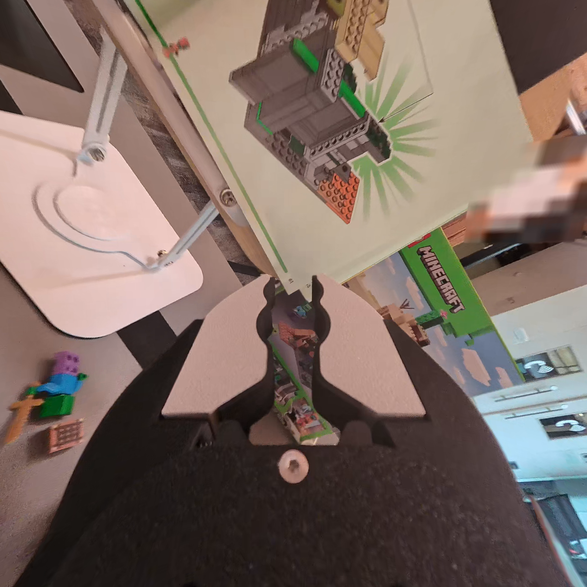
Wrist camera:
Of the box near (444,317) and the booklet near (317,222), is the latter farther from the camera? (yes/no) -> no
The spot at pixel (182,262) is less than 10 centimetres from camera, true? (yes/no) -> no
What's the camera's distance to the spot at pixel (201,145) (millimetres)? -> 145 millimetres
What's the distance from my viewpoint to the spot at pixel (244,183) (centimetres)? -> 14 centimetres
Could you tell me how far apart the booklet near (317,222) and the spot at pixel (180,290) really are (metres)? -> 0.21 metres
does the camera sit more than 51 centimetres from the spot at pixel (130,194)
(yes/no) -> no
